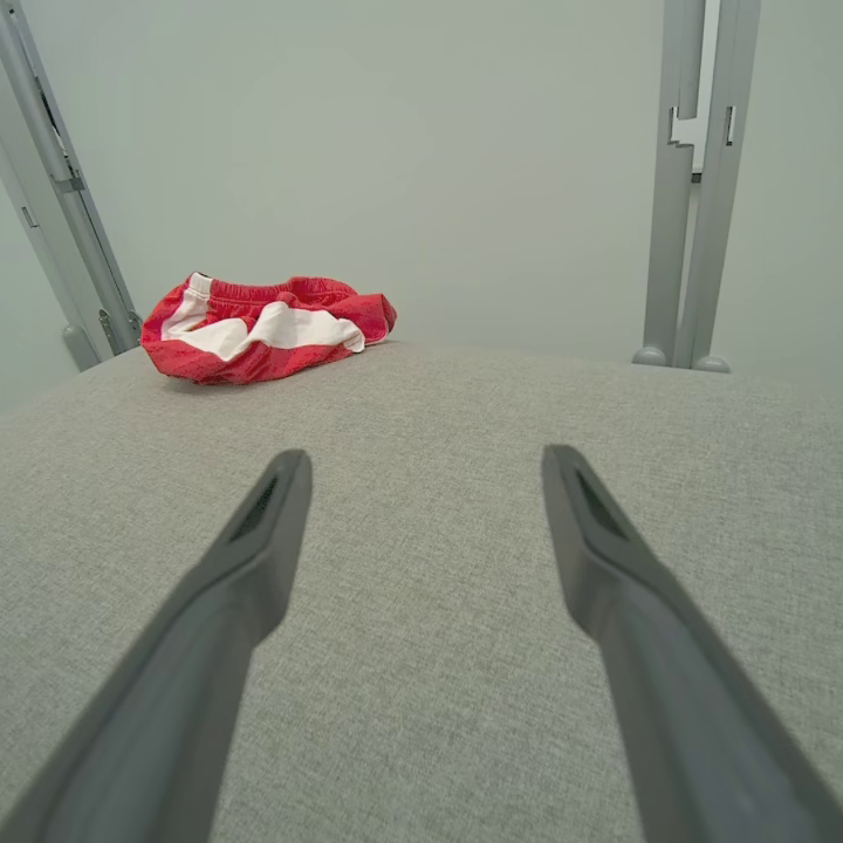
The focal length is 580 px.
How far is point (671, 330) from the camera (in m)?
0.690
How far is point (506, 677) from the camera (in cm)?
21.1
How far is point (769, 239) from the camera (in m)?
0.582
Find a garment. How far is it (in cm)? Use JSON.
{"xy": [267, 328], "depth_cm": 44.6}
